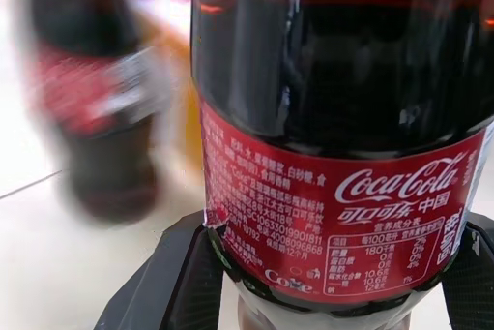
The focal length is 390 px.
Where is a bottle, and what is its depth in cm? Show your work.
Position in the image: (99, 99)
Opposite edges: (40, 95), (153, 78)
Apparent size = √((153 − 40)² + (95 − 78)²) = 114 px
Actual size ≈ 4.9 cm
Depth = focal length × actual size ÷ apparent size = 390 × 4.9 ÷ 114 = 16.8 cm
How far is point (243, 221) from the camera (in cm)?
6.4
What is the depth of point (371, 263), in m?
0.061
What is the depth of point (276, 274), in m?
0.065
